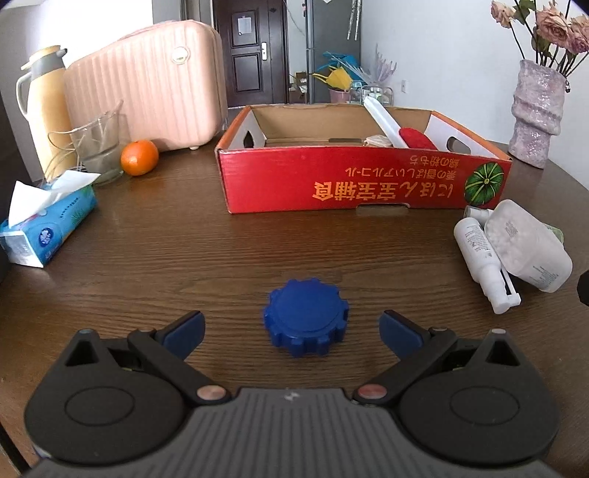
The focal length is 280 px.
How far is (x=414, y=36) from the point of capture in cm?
121.1

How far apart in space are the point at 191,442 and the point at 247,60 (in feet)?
15.970

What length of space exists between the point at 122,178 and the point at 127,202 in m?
0.106

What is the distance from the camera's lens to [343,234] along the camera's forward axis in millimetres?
249

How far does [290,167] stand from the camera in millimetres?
244

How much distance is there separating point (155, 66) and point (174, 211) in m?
0.264

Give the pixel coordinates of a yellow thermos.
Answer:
(44, 107)

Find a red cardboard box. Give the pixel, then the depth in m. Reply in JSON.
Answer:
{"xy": [363, 184], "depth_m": 0.258}

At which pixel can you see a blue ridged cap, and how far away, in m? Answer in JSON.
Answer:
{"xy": [306, 315], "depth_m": 0.162}

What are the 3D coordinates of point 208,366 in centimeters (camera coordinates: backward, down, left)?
(-15.3, 7.5, 5.2)

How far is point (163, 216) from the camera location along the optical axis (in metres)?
0.285

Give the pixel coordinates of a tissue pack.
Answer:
(48, 228)

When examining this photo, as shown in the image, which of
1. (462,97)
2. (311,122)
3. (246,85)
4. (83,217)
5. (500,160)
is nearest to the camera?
(500,160)

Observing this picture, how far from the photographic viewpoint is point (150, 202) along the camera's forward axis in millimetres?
315

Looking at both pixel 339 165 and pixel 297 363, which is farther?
pixel 339 165

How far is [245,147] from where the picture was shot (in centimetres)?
32.6

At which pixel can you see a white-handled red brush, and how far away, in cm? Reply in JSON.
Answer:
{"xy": [396, 131], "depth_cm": 33.3}

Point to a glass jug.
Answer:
(98,147)

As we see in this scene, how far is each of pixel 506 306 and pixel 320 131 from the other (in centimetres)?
38.7

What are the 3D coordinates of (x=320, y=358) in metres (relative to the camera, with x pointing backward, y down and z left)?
(-0.157, 0.069, -0.016)

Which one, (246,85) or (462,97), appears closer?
(462,97)

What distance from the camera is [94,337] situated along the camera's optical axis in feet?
0.241

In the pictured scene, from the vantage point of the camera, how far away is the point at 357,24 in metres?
2.109
